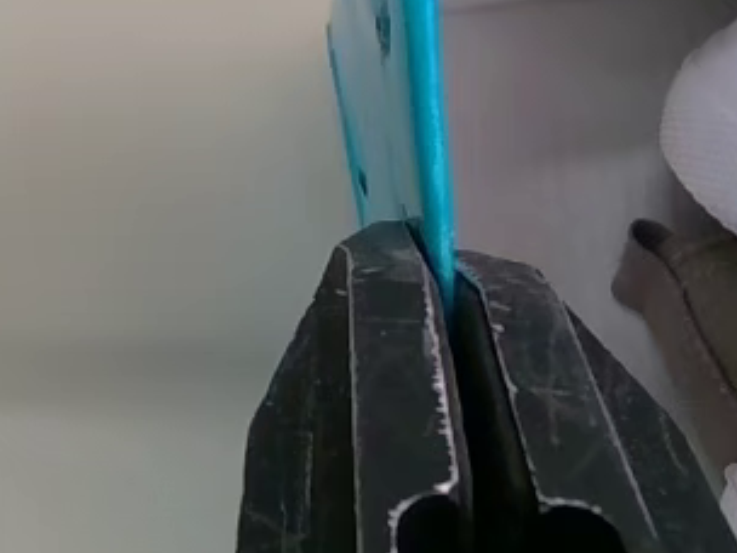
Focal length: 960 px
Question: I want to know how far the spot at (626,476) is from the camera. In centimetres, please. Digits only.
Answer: 6.3

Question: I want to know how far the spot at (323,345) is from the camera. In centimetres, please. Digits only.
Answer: 7.2

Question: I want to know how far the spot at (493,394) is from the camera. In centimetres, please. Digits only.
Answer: 6.9

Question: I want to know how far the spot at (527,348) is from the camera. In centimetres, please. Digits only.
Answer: 7.1

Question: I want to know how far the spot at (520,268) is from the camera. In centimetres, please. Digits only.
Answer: 8.3

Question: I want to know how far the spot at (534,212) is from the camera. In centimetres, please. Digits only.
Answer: 17.2

